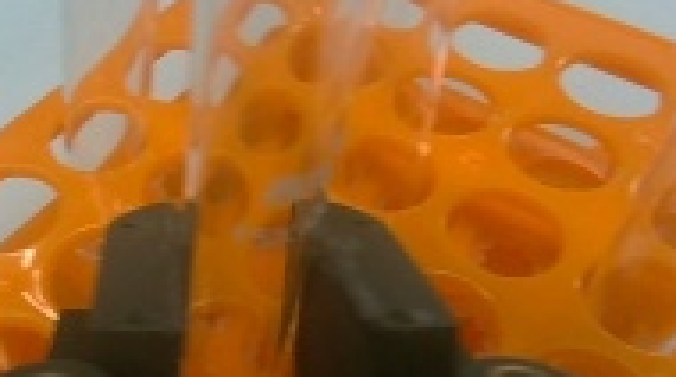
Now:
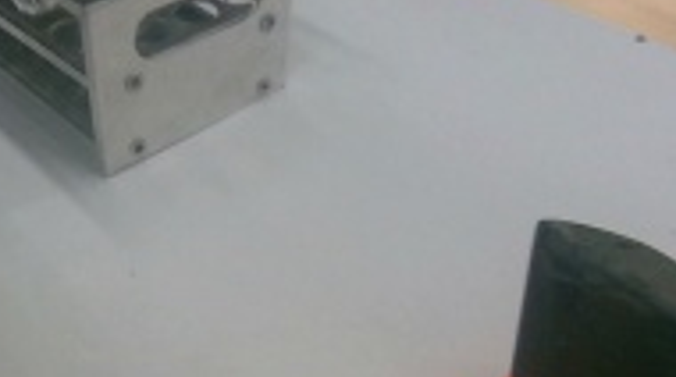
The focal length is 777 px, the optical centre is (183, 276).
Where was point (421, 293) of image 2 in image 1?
hidden
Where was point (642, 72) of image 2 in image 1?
out of view
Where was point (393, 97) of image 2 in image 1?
out of view
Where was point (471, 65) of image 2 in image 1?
out of view
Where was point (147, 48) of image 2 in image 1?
out of view
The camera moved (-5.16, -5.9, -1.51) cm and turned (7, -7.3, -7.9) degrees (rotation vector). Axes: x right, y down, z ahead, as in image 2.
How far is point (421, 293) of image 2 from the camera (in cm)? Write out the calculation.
Same point in image 1: hidden, so can't triangulate
Estimated depth ≈ 26.6 cm
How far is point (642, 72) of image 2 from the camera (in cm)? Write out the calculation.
Same point in image 1: out of view, so can't triangulate
Estimated depth ≈ 35.5 cm
